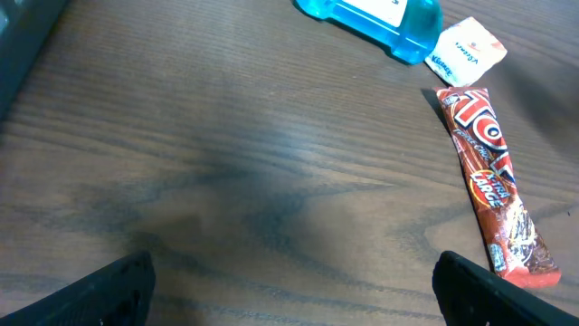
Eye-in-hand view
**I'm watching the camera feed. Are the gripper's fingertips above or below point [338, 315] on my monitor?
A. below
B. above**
B. above

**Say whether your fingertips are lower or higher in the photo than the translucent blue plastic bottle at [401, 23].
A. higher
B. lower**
B. lower

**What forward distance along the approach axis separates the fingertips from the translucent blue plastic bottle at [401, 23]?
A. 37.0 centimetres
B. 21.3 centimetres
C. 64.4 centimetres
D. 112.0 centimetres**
B. 21.3 centimetres

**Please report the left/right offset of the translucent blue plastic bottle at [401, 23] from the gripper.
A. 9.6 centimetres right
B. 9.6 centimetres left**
A. 9.6 centimetres right

